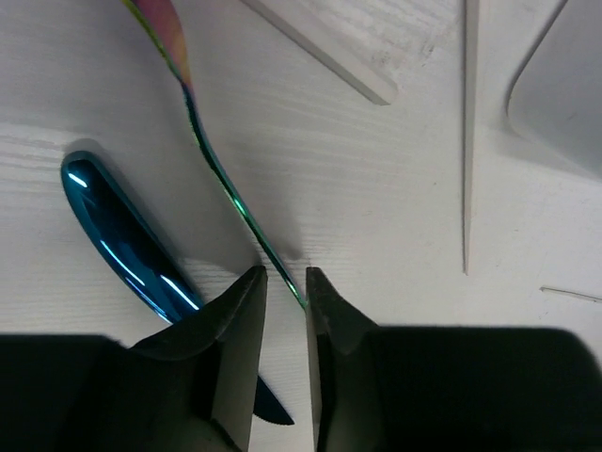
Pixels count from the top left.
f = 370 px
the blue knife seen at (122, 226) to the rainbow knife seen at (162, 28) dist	5.5 centimetres
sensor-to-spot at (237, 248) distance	13.5 centimetres
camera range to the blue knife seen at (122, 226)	10.9 centimetres
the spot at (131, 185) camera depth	10.7 centimetres
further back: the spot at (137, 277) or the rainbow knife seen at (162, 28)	the spot at (137, 277)
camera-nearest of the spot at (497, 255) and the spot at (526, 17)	the spot at (526, 17)
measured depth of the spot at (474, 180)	15.8 centimetres
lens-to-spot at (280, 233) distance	13.9 centimetres
